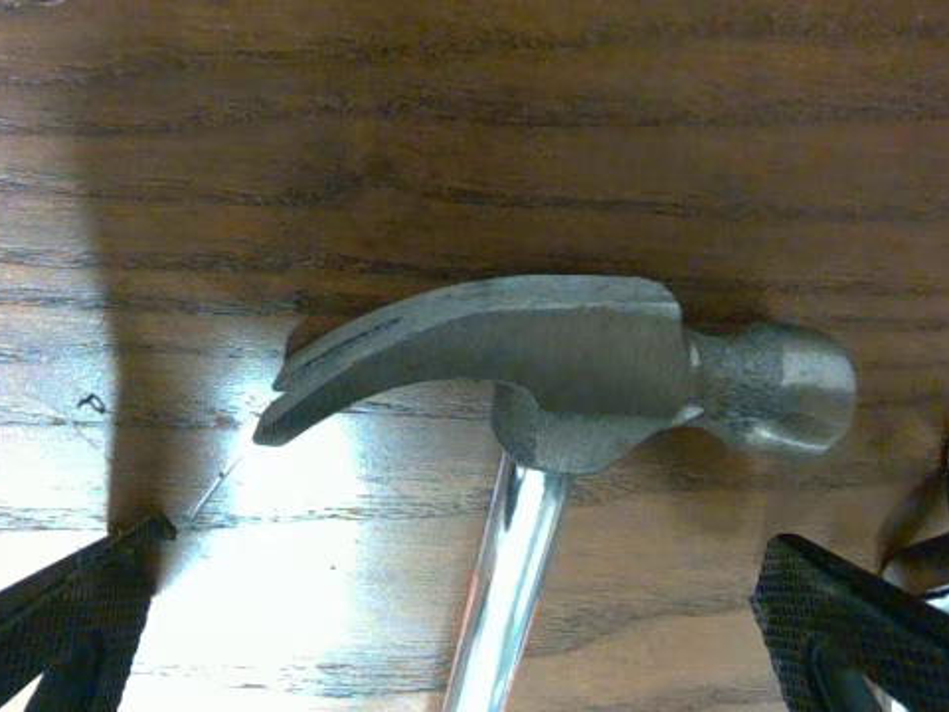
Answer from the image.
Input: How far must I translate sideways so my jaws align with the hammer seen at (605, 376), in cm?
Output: Something like 1.9cm to the right.
